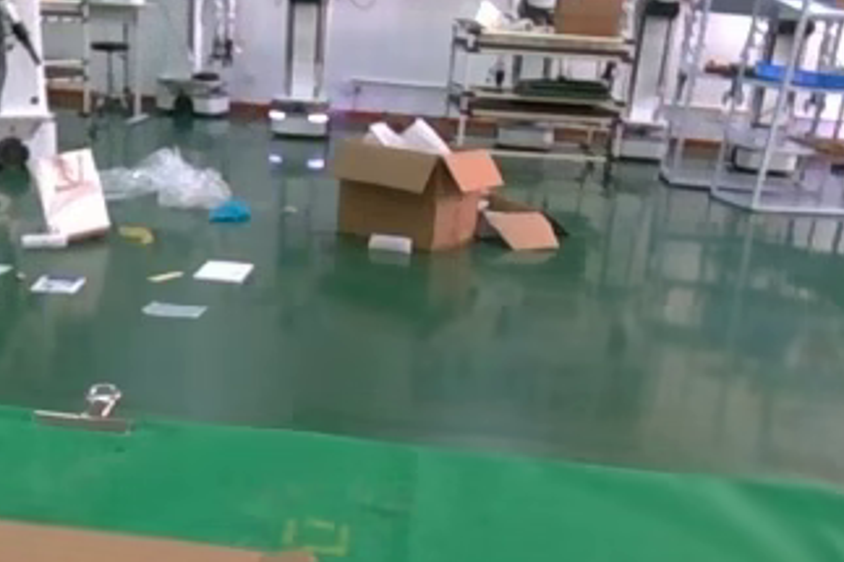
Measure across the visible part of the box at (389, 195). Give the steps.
Actual span ≈ 55.9 cm
Opposite edges: (340, 191), (478, 203)
Span in pixels = √((478 - 340)² + (203 - 191)²) = 139 px
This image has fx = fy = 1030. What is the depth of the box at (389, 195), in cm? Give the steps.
Depth = focal length · actual span / span in pixels = 1030 · 55.9 / 139 = 414.2 cm
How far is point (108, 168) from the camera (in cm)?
472.3
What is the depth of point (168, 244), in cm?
391.5
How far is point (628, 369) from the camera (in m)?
3.118
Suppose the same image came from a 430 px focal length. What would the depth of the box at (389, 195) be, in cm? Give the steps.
Depth = focal length · actual span / span in pixels = 430 · 55.9 / 139 = 172.9 cm
